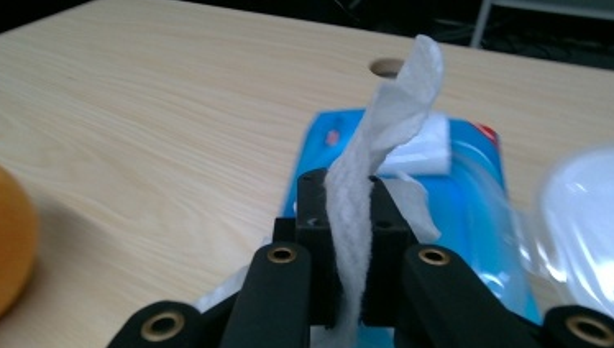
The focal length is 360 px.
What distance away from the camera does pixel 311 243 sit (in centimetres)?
7.6

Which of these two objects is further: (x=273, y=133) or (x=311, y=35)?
(x=311, y=35)

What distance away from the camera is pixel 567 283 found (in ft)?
0.66

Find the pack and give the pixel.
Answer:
(463, 212)

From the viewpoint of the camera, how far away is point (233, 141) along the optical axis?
12.13 inches

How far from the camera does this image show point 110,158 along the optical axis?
298 mm

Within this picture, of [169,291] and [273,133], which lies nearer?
[169,291]

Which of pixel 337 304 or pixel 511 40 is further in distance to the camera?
pixel 511 40

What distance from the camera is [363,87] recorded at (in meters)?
0.37

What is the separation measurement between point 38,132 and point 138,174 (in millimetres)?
137

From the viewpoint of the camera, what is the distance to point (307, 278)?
6.3 cm

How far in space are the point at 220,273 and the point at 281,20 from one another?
0.41m

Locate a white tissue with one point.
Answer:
(396,107)

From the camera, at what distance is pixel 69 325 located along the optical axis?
195 millimetres

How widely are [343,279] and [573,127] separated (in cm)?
32.4

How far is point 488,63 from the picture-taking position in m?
0.39

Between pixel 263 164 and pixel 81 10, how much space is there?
528 mm

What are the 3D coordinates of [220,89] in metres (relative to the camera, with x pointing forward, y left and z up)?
(0.373, 0.091, 0.089)

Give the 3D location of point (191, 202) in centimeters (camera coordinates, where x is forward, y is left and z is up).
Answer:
(25.9, 8.5, -2.1)
